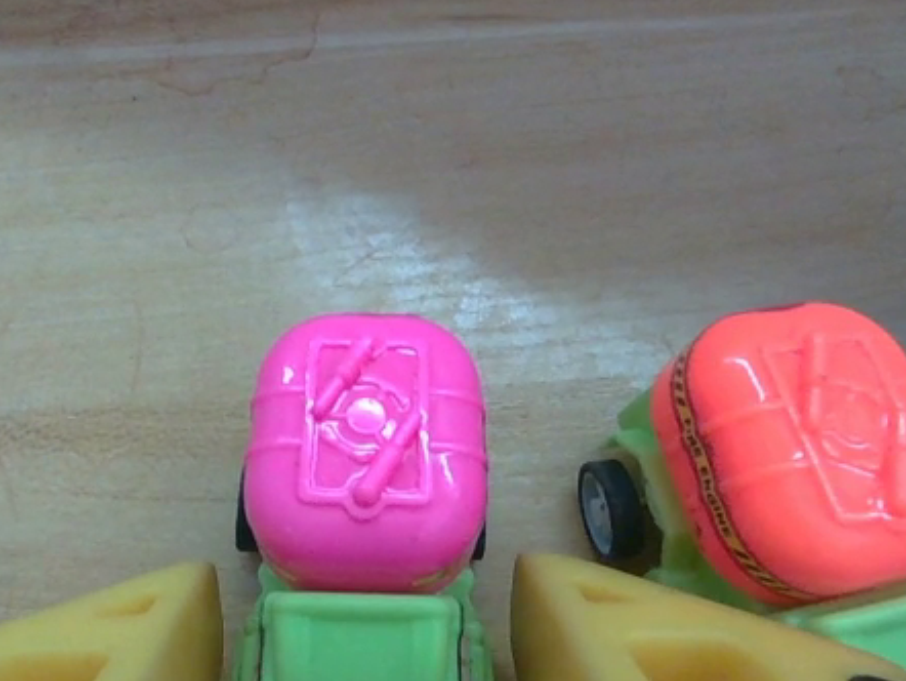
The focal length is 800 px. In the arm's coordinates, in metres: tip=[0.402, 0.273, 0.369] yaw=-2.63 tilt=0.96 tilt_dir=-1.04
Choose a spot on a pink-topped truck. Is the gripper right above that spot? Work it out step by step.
Pink-topped truck: pixel (365, 476)
Going straight down, the gripper lands at: (366, 595)
Offset right in the picture ≈ 0.001 m
Offset up in the picture ≈ 0.008 m
Picture right, in the arm's axes = (cos(yaw), sin(yaw)) = (cos(-2.63), sin(-2.63)) = (-0.872, -0.490)
Picture up, in the arm's axes = (-sin(yaw), cos(yaw)) = (0.490, -0.872)
Move = offset right × picture right + offset up × picture up = 0.001 × (-0.872, -0.490) + 0.008 × (0.490, -0.872) = (0.003, -0.007) m
Target = tip + move = (0.402, 0.273) + (0.003, -0.007) = (0.405, 0.266) m
Distance to move = √(0.003² + (-0.007)²) = 0.008 m
Lined up (within 0.02 m)? 0.008 < 0.02, so yes
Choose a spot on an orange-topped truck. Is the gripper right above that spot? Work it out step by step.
Orange-topped truck: pixel (816, 446)
Going straight down, the gripper lands at: (366, 595)
Offset right in the picture ≈ 0.044 m
Offset up in the picture ≈ 0.010 m
Picture right, in the arm's axes = (cos(yaw), sin(yaw)) = (cos(-2.63), sin(-2.63)) = (-0.872, -0.490)
Picture up, in the arm's axes = (-sin(yaw), cos(yaw)) = (0.490, -0.872)
Move = offset right × picture right + offset up × picture up = 0.044 × (-0.872, -0.490) + 0.010 × (0.490, -0.872) = (-0.033, -0.030) m
Target = tip + move = (0.402, 0.273) + (-0.033, -0.030) = (0.369, 0.243) m
Distance to move = √((-0.033)² + (-0.030)²) = 0.045 m
Lined up (within 0.02 m)? 0.045 ≥ 0.02, so no
